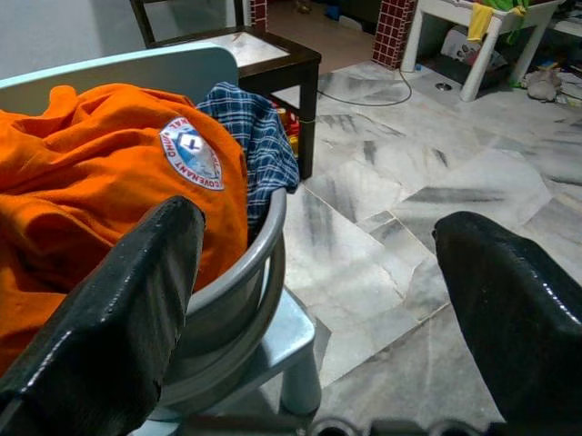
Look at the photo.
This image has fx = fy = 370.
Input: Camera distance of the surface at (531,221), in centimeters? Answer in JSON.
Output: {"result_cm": 115.0}
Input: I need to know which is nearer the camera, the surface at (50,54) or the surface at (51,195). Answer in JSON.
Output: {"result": "surface at (51,195)"}
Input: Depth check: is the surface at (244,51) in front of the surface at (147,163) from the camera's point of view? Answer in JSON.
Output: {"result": false}
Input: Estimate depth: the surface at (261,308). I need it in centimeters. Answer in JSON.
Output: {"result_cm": 43.3}
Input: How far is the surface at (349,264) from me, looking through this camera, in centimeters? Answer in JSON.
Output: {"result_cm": 102.4}
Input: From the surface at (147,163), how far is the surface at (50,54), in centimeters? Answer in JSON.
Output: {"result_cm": 104.0}
